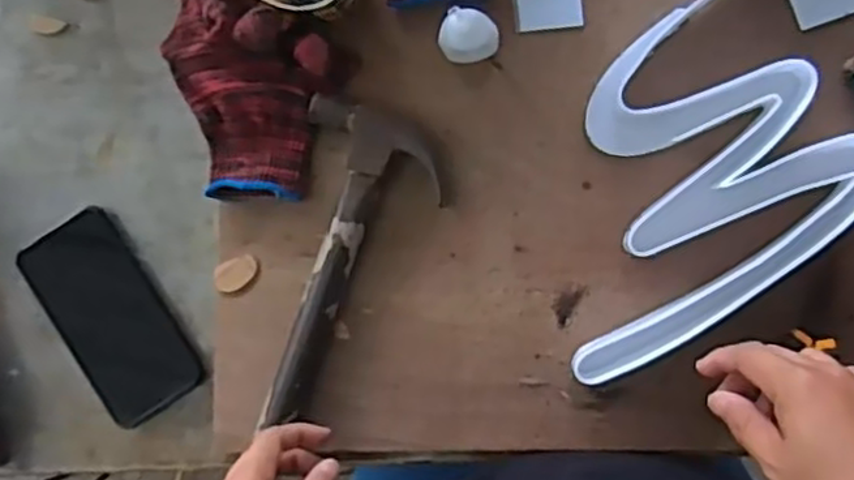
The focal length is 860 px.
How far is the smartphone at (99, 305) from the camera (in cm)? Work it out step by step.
Edge pixels: (53, 229), (166, 410)
Real span across the view ≈ 17.0 cm
Apparent span = √((166 − 53)² + (410 − 229)²) = 213 px
Distance = focal length × real span ÷ apparent span = 860 × 17.0 ÷ 213 = 68.6 cm
